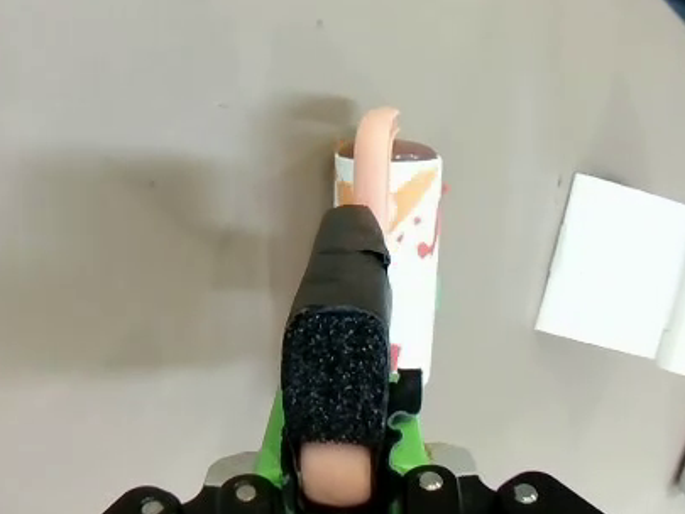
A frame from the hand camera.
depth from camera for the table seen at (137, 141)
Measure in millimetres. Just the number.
211
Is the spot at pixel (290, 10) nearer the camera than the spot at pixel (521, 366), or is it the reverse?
spot at pixel (290, 10)
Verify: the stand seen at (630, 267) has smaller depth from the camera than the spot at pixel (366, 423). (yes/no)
No.
